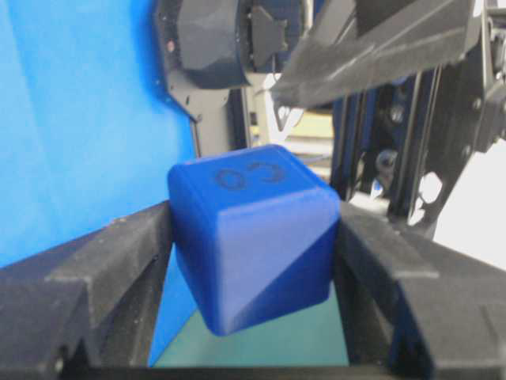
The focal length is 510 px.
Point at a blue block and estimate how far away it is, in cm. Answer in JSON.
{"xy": [255, 218], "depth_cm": 13.2}
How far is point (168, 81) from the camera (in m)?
0.531
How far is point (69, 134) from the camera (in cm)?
46.5
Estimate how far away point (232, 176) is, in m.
0.145
